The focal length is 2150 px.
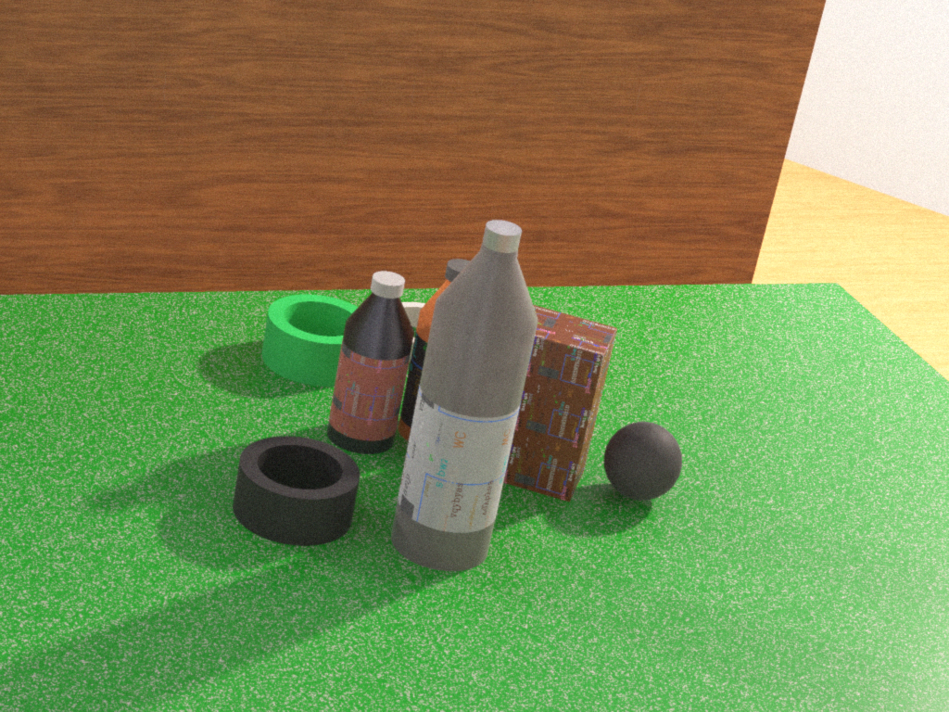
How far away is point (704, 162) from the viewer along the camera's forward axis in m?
2.69

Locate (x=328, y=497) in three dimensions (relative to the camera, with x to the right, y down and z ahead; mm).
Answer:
(-126, 122, 1861)

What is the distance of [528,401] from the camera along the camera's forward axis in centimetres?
199.3

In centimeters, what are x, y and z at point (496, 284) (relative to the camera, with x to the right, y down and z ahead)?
(1.8, -5.9, 177.8)

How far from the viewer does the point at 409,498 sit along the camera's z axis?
186.9 cm

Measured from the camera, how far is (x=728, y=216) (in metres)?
2.75

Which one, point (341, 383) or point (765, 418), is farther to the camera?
point (765, 418)

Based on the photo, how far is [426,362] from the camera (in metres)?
1.82

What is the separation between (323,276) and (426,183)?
0.17 meters

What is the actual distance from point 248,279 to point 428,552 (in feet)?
2.40

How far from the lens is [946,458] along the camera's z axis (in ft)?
7.38

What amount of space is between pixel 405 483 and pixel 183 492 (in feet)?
0.67

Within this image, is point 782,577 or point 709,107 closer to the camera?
point 782,577

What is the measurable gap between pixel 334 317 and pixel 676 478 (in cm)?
40.7

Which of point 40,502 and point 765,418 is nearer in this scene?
point 40,502

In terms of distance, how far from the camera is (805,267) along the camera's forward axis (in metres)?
4.80

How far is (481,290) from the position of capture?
1778 millimetres
